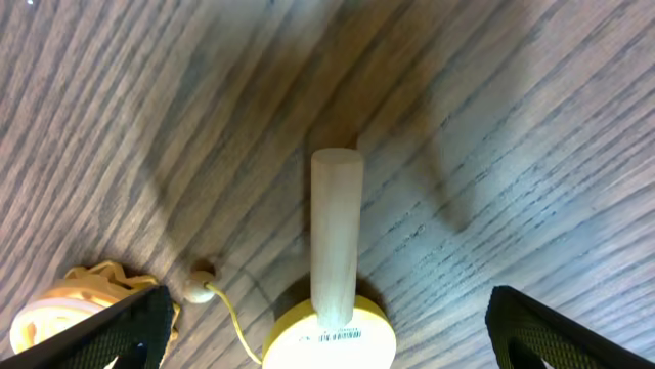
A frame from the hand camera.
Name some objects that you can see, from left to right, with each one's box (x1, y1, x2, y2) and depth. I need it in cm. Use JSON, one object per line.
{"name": "yellow toy", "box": [10, 261, 158, 354], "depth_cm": 11.4}
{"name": "wooden bead", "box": [183, 271, 215, 303], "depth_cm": 12.0}
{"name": "yellow toy", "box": [184, 149, 396, 369], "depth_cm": 11.3}
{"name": "round yellow wooden disc", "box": [263, 296, 396, 369], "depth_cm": 11.2}
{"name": "wooden stick", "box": [311, 149, 363, 329], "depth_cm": 9.1}

